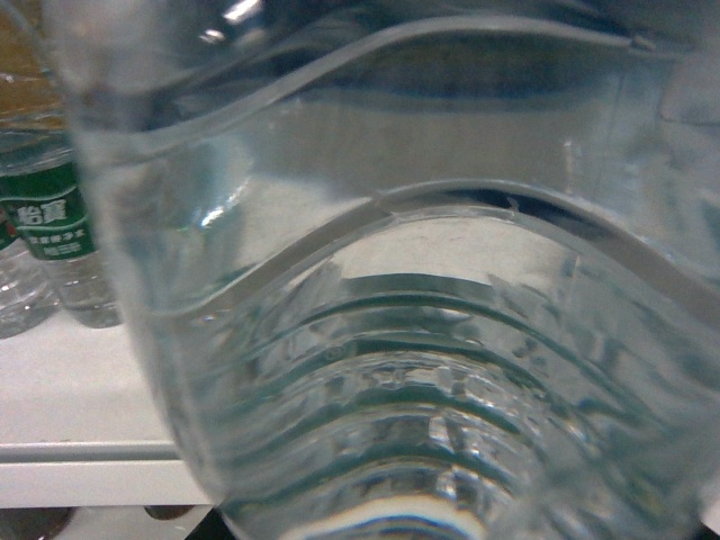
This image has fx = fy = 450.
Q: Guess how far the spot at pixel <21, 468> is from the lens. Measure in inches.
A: 9.2 inches
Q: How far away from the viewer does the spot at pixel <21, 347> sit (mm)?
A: 300 millimetres
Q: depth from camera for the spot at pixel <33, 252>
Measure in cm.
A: 26.7 centimetres
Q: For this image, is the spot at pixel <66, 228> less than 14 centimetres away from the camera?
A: nope
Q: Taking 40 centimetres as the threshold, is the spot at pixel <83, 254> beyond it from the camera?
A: nope
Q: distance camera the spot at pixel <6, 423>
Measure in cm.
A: 25.2 centimetres
